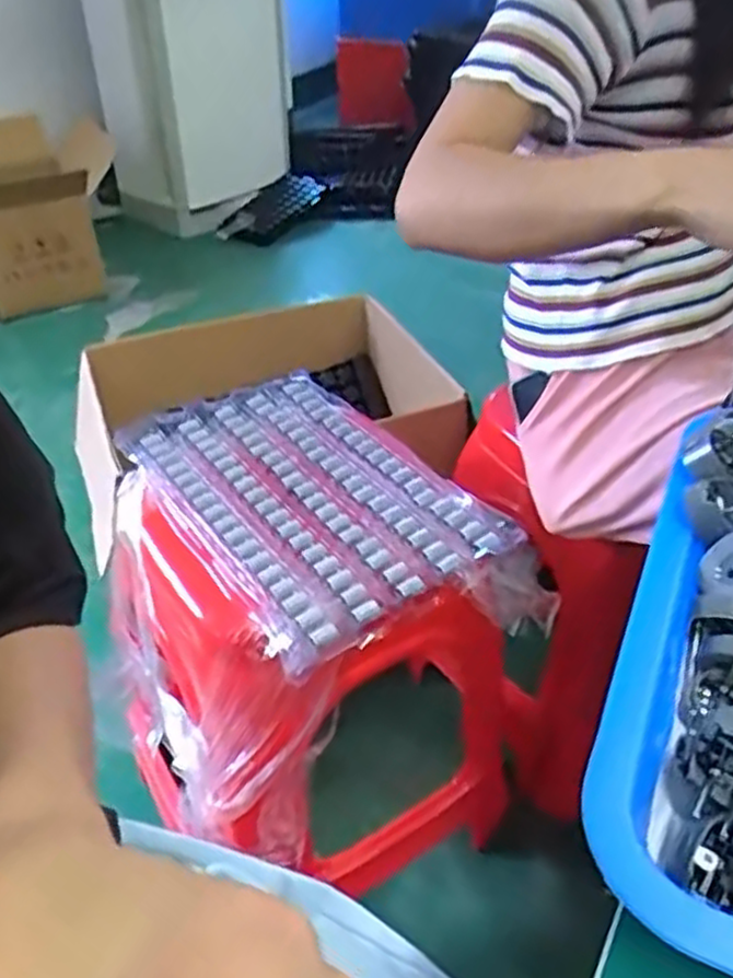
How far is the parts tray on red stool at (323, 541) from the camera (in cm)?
76.7
